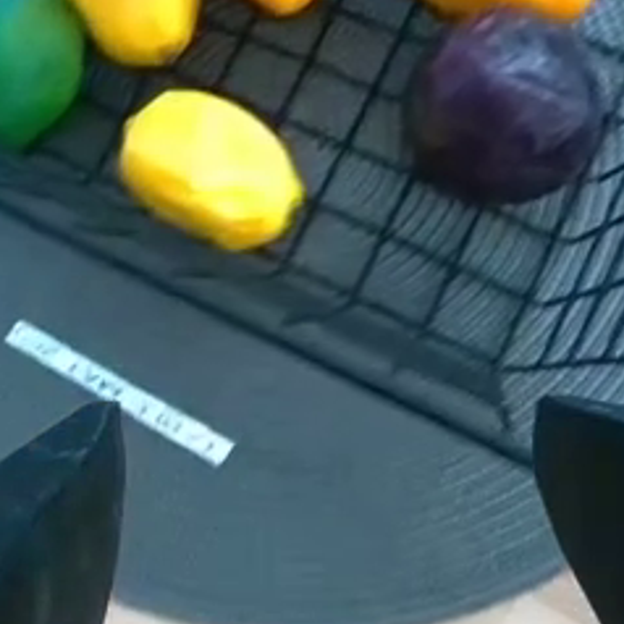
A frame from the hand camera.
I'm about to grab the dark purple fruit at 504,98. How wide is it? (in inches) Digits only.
2.5
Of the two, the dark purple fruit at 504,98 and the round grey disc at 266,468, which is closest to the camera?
dark purple fruit
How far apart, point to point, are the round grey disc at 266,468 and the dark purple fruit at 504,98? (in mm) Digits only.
153
